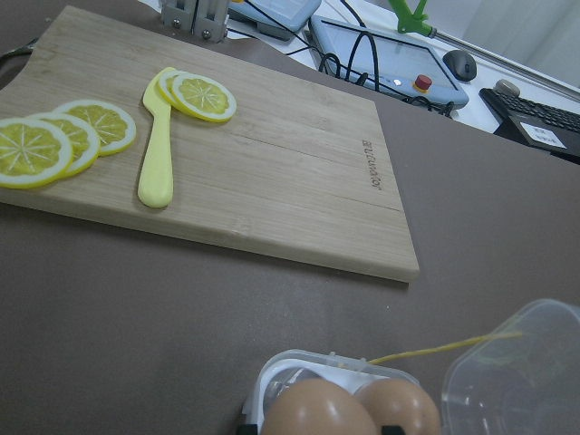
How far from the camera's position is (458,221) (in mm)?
412

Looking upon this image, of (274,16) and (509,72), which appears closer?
(274,16)

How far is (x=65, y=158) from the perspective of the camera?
0.27 metres

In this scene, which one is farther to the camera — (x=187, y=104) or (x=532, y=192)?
(x=532, y=192)

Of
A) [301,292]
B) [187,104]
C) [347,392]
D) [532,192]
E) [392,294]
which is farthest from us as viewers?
[532,192]

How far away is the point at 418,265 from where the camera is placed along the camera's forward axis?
1.078ft

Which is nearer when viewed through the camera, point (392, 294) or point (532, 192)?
point (392, 294)

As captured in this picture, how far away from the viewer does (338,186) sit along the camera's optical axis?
1.176ft

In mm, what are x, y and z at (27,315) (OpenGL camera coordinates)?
(-139, -51, -222)

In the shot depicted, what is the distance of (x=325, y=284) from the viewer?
0.30 m

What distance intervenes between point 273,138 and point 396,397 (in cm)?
24.0

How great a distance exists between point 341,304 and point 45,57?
305 mm

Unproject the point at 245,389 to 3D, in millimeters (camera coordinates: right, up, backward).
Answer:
(-25, -95, -236)

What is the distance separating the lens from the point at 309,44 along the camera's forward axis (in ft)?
2.58

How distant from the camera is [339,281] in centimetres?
31.1

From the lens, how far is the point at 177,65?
395mm

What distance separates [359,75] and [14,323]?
0.59m

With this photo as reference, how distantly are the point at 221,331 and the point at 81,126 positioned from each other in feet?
0.56

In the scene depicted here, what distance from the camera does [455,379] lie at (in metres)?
0.29

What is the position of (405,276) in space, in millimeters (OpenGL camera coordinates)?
(89, -44, -327)

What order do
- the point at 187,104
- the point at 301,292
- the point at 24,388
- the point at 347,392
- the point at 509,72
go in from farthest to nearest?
the point at 509,72 > the point at 187,104 > the point at 301,292 > the point at 24,388 > the point at 347,392

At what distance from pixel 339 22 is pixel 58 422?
2.773ft

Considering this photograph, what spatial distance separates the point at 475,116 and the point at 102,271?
802mm
